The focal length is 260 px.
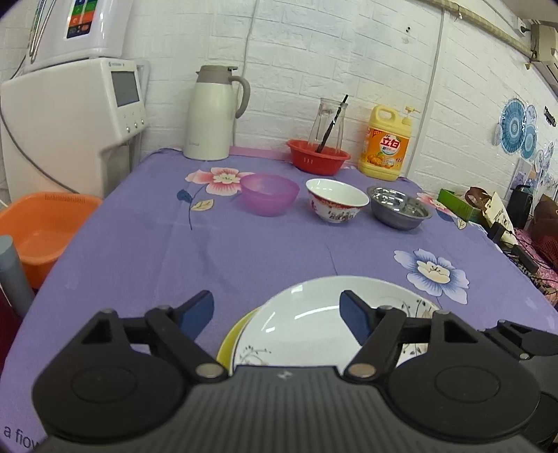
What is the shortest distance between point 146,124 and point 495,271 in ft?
3.090

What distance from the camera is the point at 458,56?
681 mm

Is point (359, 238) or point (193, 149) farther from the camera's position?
point (193, 149)

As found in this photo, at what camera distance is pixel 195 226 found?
349mm

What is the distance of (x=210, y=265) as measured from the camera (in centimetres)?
28.8

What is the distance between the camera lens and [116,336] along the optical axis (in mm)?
68

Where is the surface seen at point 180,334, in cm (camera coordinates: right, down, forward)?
(-3.5, 3.3, 7.5)

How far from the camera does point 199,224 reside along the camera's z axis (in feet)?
1.170

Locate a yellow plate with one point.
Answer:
(232, 343)

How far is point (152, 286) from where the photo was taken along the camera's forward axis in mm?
238

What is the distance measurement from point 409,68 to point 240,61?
57.3 cm

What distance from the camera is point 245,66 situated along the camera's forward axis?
63.9cm

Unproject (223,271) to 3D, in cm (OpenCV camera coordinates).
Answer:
(-7.2, 4.5, 28.2)

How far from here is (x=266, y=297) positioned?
0.261 meters

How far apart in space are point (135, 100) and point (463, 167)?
4.170ft

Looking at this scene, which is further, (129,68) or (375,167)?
(375,167)

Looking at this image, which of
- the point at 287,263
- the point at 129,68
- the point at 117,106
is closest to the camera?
the point at 287,263

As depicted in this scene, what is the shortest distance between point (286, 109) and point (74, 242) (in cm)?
67.1

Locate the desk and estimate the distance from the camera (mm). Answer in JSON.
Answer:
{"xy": [140, 251], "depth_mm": 278}
